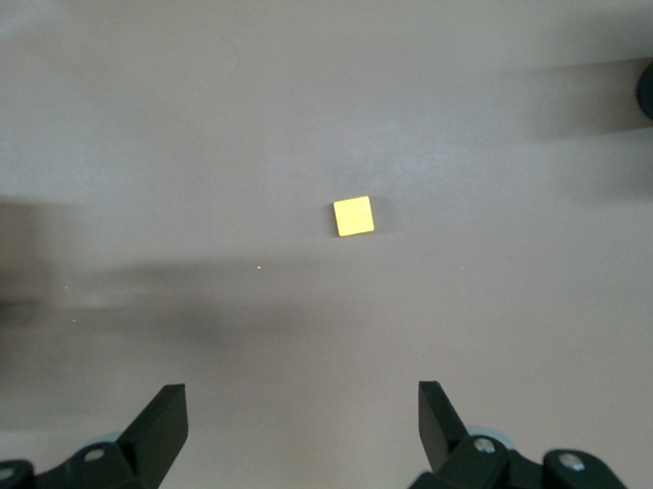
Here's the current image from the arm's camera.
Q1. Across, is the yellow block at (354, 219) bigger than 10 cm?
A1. No.

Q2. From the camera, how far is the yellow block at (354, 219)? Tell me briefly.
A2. Somewhere near 55.9 cm.

